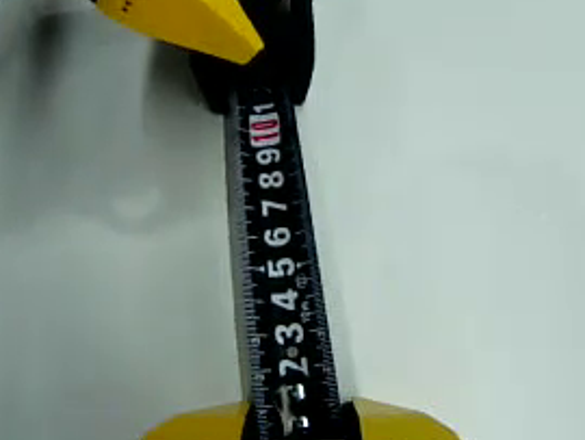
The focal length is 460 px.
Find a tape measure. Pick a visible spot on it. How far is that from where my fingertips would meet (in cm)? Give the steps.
Where the fingertips would meet: at (299, 399), depth: about 12.5 cm
Tape measure: at (280, 304), depth: about 12.6 cm
Ahead = object depth - fingertip depth = 12.6 - 12.5 = 0.1 cm
Right of the fingertips: about -0.6 cm
Down from the fingertips: about -3.0 cm
Straight-line distance = sqrt(ahead^2 + right^2 + down^2) = sqrt(0.1^2 + (-0.6)^2 + (-3.0)^2) = 3.1 cm
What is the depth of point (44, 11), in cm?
21.6
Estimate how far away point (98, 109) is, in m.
0.180
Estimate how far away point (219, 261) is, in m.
0.148
